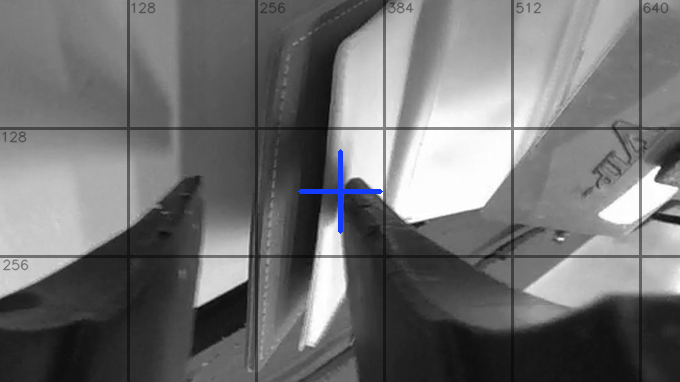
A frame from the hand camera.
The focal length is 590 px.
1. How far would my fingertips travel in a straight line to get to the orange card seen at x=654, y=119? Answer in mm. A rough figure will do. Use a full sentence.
The orange card seen at x=654, y=119 sits 106 millimetres from the gripper's fingertips.
